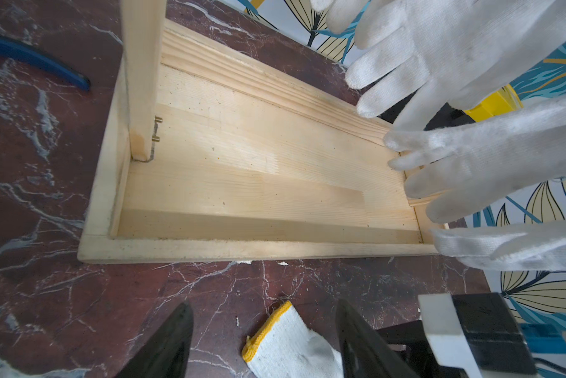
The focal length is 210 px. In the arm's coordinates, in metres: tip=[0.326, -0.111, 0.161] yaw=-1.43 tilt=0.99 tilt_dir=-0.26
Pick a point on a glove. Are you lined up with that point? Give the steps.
Glove: pixel (497, 155)
Spot straight below the gripper: (188, 295)
Error right in the image ≈ 0.190 m
Error up in the image ≈ 0.102 m
Image right, in the arm's axes = (cos(yaw), sin(yaw)) = (cos(-1.43), sin(-1.43)) = (0.140, -0.990)
Image up, in the arm's axes = (-sin(yaw), cos(yaw)) = (0.990, 0.140)
Move = error right * image right + error up * image up = 0.190 * (0.140, -0.990) + 0.102 * (0.990, 0.140) = (0.128, -0.174) m
Goal = tip + move = (0.326, -0.111) + (0.128, -0.174) = (0.454, -0.285) m
Length of the move = sqrt(0.128^2 + (-0.174)^2) = 0.216 m
Lined up (within 0.02 m)? 0.216 >= 0.02, so no
